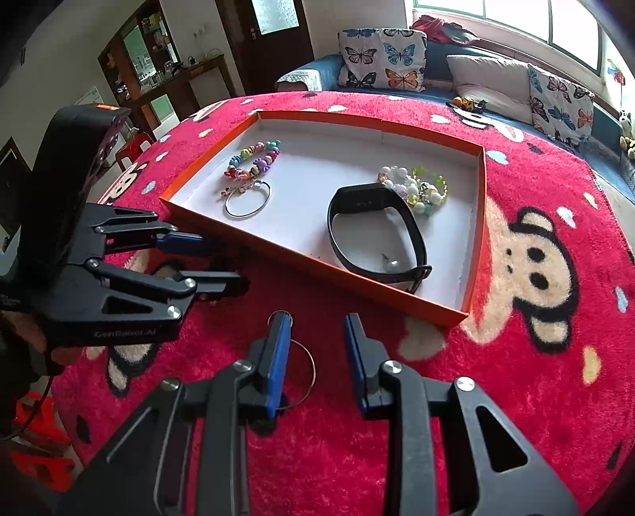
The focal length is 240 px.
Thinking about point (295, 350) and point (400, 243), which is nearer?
point (295, 350)

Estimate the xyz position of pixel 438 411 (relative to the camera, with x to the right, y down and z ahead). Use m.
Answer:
(0.041, 0.052, 0.064)

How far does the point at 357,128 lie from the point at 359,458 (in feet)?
1.004

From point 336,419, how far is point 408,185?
0.633 ft

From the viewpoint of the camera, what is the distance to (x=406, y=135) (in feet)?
0.747

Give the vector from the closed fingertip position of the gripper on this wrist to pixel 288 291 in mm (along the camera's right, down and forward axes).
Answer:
(-22, -14, 41)

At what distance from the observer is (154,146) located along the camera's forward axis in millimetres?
434

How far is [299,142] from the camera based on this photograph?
0.275 m

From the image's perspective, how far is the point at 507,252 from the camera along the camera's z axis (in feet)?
0.511

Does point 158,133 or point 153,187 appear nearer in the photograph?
point 153,187

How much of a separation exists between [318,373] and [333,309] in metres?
0.043

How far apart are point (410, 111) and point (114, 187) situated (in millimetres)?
587

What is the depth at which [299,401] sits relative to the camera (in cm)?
12.7

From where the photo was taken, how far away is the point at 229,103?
48.9 cm

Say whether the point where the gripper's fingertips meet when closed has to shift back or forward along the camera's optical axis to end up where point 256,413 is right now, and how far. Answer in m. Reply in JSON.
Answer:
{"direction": "back", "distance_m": 0.064}

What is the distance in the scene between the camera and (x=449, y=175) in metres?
0.207

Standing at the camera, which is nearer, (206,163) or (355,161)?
(355,161)

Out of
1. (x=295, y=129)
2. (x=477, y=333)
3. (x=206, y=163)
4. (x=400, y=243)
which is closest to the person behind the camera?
(x=477, y=333)

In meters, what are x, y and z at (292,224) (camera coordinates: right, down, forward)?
(-0.022, -0.030, 0.203)

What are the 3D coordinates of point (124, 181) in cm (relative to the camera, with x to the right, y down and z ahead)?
(-40.1, -16.1, 36.7)

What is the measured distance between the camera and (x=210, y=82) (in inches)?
78.72

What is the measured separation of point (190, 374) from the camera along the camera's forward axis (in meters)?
0.141

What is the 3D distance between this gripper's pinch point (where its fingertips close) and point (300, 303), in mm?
38

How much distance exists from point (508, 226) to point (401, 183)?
0.110 metres

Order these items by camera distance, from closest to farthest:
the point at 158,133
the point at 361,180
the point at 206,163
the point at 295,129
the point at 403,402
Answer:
1. the point at 403,402
2. the point at 361,180
3. the point at 206,163
4. the point at 295,129
5. the point at 158,133

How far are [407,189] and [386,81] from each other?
4.863 feet

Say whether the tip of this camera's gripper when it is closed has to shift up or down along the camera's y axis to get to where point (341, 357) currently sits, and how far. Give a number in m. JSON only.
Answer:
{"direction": "down", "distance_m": 0.023}
